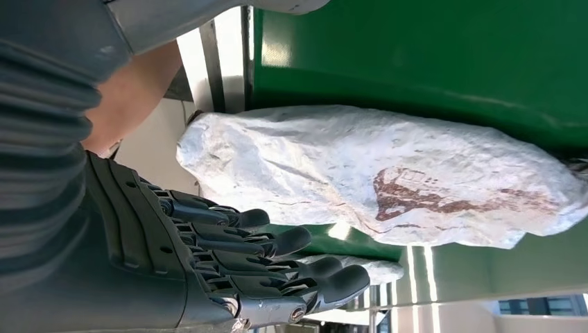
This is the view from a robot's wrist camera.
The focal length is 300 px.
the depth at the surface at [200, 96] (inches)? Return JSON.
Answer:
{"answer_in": 9.0}
